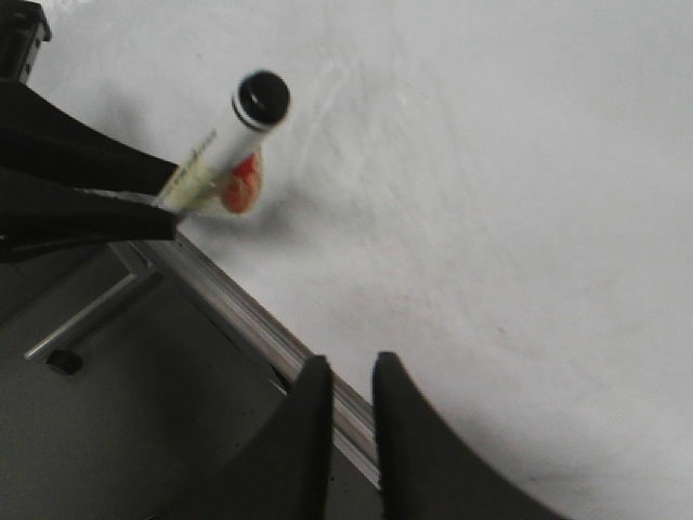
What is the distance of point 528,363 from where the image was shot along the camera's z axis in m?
0.20

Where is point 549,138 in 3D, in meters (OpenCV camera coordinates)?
(0.071, -0.040, 0.191)

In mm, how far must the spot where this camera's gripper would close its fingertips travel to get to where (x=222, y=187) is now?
106

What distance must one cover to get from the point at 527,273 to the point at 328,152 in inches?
4.07

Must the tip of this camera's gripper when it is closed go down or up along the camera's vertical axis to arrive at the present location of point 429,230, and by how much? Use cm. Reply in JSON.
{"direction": "up", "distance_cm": 4.0}

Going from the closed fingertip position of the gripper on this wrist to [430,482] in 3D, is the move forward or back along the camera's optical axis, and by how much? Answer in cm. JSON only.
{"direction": "back", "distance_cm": 5.0}

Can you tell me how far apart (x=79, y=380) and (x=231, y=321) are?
1.20 metres

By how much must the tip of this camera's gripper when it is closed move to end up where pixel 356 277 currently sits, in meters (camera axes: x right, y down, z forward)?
(0.002, -0.018, 0.125)

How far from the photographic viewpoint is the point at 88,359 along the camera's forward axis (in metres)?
1.31

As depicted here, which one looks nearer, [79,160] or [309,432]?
[309,432]

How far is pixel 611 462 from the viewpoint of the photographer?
19.2 cm

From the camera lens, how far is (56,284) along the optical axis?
137.6 centimetres

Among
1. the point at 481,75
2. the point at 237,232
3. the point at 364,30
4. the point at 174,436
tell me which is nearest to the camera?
the point at 481,75

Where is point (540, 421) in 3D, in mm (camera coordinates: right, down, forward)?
(72, 66, 203)

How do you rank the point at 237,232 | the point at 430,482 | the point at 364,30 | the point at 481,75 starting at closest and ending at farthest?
the point at 430,482, the point at 481,75, the point at 364,30, the point at 237,232

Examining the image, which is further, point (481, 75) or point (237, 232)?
point (237, 232)

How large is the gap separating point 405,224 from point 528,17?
0.294 ft

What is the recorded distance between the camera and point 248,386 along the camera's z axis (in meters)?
1.24

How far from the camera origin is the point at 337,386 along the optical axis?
0.829ft

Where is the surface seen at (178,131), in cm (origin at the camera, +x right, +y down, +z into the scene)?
(-9.7, -6.5, 29.8)

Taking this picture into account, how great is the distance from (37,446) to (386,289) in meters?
1.29

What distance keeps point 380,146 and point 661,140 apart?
0.10 metres

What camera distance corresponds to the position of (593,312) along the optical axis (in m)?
0.19

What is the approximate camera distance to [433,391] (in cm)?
22.7

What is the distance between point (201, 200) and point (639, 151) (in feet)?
0.51

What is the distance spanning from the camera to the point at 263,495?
6.6 cm
